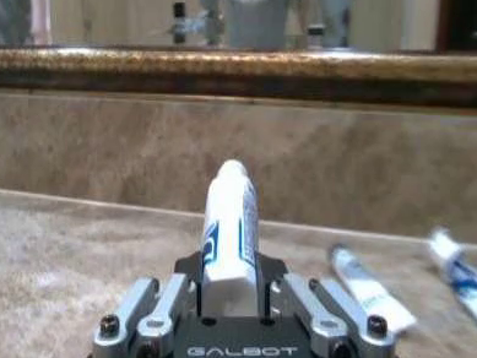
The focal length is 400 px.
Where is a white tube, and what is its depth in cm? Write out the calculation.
Location: (369, 293)
Edge pixels: (331, 256), (405, 329)
Size in pixels = √((405 − 331)² + (329 − 256)²) = 104 px
True size ≈ 10.1 cm
Distance = focal length × true size / size in pixels = 400 × 10.1 / 104 = 38.8 cm
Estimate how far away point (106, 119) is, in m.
0.59
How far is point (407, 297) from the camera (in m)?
0.40
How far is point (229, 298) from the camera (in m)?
0.19
